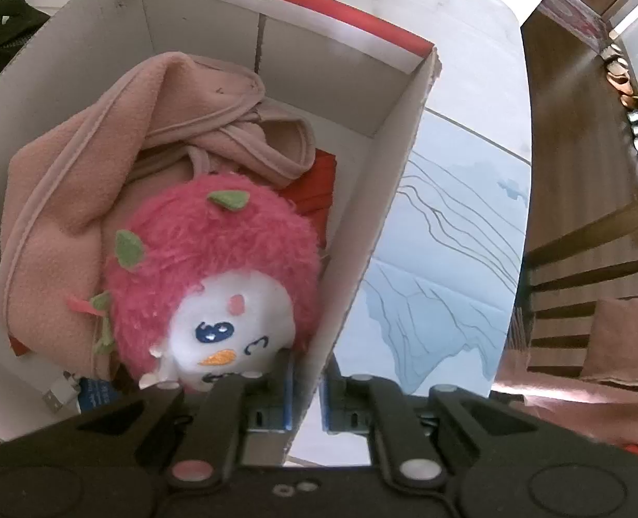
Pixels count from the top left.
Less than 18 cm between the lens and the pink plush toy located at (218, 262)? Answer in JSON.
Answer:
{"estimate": true}
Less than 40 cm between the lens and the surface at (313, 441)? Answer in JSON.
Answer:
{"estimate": true}
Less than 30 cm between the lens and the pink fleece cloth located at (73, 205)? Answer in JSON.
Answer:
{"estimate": true}
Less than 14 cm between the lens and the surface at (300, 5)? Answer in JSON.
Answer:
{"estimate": false}
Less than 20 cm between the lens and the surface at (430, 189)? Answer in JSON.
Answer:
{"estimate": false}
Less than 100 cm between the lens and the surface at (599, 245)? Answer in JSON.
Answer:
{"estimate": true}
